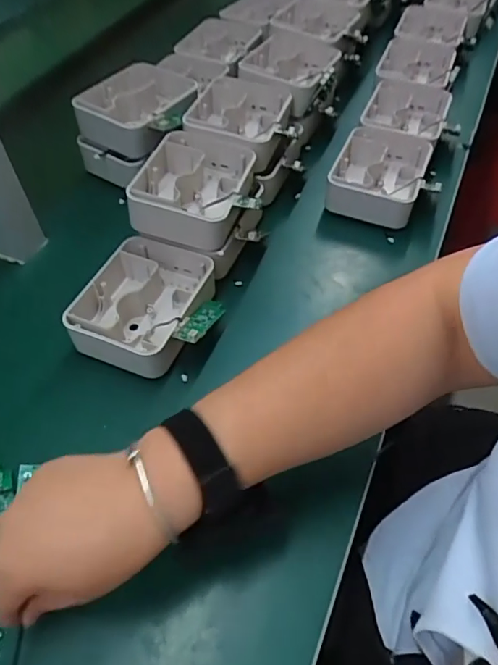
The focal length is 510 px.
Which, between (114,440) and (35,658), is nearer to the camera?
(35,658)

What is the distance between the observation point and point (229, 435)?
0.296 m

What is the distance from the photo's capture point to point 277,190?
0.592 m

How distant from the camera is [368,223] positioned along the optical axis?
569 millimetres

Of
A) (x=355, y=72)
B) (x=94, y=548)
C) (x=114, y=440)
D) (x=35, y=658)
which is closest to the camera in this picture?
(x=94, y=548)

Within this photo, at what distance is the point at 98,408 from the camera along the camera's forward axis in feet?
1.603

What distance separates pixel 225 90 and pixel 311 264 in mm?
242

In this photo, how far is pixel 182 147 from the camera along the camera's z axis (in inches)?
20.56

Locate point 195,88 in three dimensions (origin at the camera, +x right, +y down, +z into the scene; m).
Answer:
(-0.063, -0.286, 0.594)

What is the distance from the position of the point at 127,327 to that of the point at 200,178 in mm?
188

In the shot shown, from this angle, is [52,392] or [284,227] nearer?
[52,392]

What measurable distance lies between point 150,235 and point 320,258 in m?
0.177

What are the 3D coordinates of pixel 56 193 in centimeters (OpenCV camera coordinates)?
(-52.5, -37.9, 137.5)

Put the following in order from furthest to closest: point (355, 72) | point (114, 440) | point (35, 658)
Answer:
point (355, 72) → point (114, 440) → point (35, 658)

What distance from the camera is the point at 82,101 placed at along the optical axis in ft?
1.834

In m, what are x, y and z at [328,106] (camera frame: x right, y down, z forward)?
(0.100, -0.282, 0.633)

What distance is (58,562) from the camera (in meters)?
0.272

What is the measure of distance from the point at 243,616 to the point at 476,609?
214 mm

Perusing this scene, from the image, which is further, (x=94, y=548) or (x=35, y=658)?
(x=35, y=658)

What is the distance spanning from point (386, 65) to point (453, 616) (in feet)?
2.258

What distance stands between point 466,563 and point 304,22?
66.5cm

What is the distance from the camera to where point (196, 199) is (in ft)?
1.701

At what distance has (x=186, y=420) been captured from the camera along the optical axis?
0.307m
